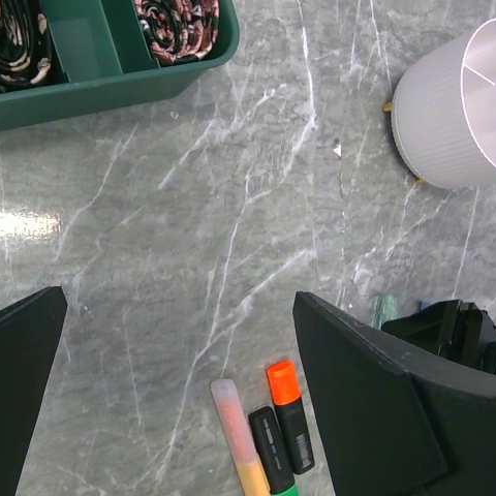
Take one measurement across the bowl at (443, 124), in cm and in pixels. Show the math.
True size ~ 14.2 cm
Edges: (458, 37), (458, 187)
Size in the image = 187 - 37 = 150 px
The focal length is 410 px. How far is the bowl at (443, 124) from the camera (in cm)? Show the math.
Depth = focal length * true size / size in the image = 410 * 14.2 / 150 = 38.8 cm
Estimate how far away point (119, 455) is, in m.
0.326
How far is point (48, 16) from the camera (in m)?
0.313
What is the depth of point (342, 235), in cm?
41.3
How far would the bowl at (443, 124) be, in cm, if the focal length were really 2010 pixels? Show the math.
Depth = focal length * true size / size in the image = 2010 * 14.2 / 150 = 190.3 cm
